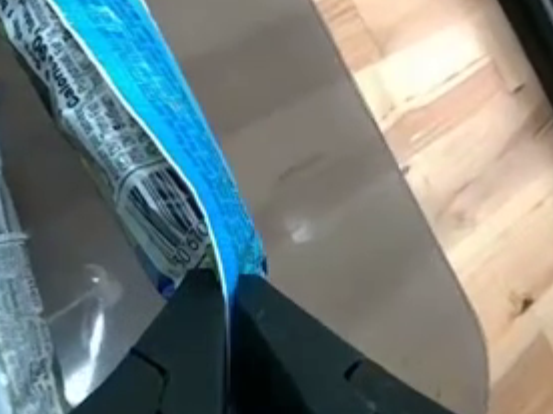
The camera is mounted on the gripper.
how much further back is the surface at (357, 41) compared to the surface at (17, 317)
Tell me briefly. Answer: 13.3 centimetres more distance.
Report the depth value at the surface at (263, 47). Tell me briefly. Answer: Roughly 26.0 centimetres from the viewpoint.
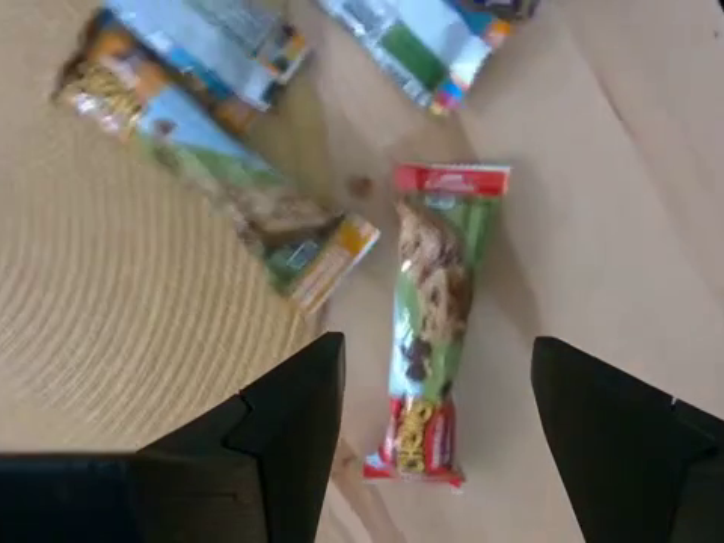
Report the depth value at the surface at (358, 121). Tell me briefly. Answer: Roughly 19.1 centimetres from the viewpoint.
